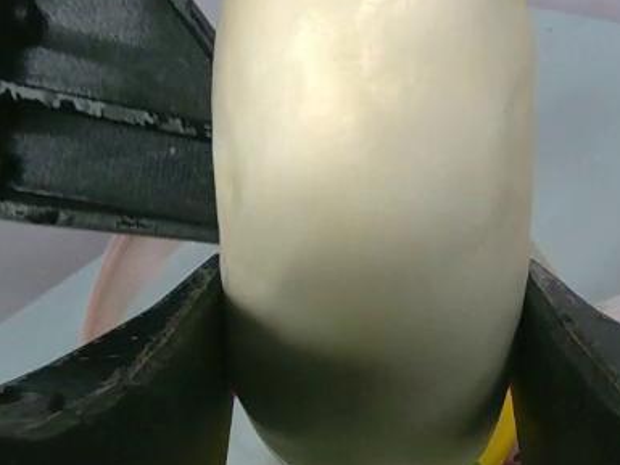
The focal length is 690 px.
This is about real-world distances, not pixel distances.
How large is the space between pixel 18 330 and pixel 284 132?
54.9 cm

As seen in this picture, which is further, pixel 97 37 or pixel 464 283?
pixel 97 37

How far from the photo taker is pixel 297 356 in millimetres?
117

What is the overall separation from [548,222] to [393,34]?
43.3 cm

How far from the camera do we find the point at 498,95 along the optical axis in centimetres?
10.0

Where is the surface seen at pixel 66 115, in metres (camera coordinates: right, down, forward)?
(-0.049, -0.024, 0.144)

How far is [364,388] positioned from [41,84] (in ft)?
0.288

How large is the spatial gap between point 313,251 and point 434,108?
2.8cm

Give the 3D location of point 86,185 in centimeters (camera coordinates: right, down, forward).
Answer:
(-4.6, -1.0, 14.8)

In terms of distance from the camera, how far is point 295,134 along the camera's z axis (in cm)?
10.2

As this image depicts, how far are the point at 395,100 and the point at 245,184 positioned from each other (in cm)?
2.8

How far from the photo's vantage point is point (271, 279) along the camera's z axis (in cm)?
11.2

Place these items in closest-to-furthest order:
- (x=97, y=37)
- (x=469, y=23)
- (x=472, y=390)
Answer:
(x=469, y=23) → (x=472, y=390) → (x=97, y=37)

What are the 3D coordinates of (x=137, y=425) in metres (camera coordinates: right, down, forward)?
(-0.019, 0.022, 0.081)

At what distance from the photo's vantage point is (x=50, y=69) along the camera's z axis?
0.468 feet

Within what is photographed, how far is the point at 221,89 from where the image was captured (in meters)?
0.113

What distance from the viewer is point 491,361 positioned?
11.8 centimetres

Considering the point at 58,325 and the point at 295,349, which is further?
the point at 58,325

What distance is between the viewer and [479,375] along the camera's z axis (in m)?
0.117

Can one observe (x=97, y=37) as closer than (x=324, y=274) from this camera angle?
No

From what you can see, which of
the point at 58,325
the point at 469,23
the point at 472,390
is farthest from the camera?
the point at 58,325

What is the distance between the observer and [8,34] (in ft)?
0.448

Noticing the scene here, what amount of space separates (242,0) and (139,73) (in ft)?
0.155
